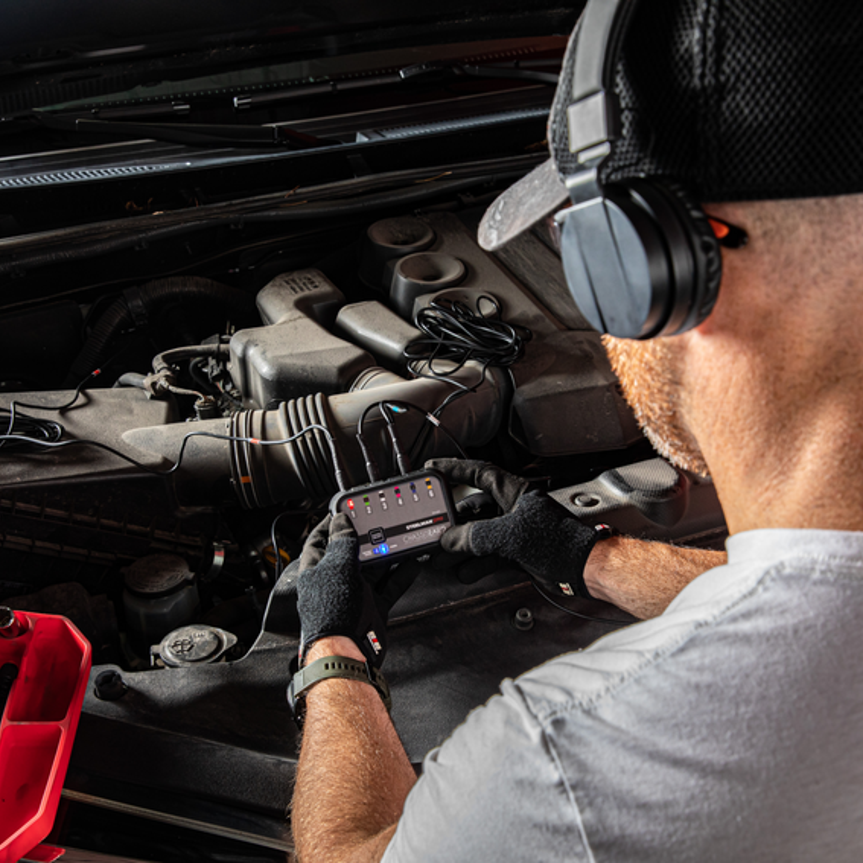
Camera distance of the engine hose located at <314, 449>? Round it.
=> Around 1.22 m.
What distance separates the black glove located at <521, 527> from the camera? Round it.
=> Its depth is about 1.12 m.
Tell me the distance from the camera to point <626, 729>. Round it.
=> Point <626, 729> sits about 0.71 m away.
For this image, determine the depth of point <178, 146>. Round it.
=> Looks like 1.57 m.
Along the viewing direction, how far away is point <845, 344>? Round it.
=> Close to 0.72 m.
